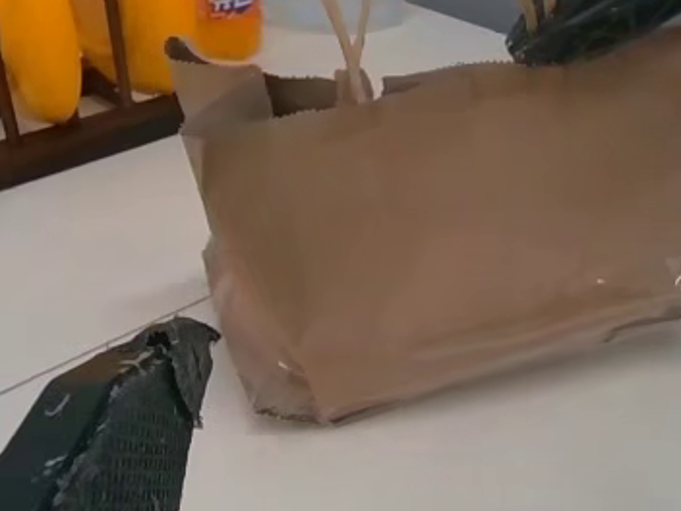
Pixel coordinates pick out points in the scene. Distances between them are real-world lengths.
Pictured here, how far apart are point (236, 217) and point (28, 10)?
0.689 feet

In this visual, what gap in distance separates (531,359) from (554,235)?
0.048 meters

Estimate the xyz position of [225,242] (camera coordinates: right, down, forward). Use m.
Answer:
(-0.038, -0.004, 0.257)

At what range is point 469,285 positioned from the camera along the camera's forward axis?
274mm

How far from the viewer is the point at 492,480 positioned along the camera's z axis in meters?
0.262

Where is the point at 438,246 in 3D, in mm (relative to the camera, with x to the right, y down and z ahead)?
(35, -3, 268)

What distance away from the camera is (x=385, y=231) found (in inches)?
10.37

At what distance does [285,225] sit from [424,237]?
4.9 cm

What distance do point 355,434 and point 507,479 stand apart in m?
0.058

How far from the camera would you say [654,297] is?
286 millimetres

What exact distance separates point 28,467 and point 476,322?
0.223 m

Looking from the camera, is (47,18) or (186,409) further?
(47,18)

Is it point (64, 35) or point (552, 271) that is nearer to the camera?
point (552, 271)

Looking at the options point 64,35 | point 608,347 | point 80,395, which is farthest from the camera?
point 64,35

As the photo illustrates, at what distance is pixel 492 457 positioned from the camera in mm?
272

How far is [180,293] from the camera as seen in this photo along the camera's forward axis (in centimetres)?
36.1

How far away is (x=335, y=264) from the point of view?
263mm

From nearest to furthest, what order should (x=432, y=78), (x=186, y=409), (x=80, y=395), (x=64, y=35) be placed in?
(x=80, y=395) < (x=186, y=409) < (x=432, y=78) < (x=64, y=35)

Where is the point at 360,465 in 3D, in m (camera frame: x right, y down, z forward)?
(0.007, 0.075, 0.269)

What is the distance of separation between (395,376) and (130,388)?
20.5 cm

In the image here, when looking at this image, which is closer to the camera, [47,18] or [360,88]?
[360,88]

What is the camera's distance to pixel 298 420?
28.9 centimetres

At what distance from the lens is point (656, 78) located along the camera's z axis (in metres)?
0.268
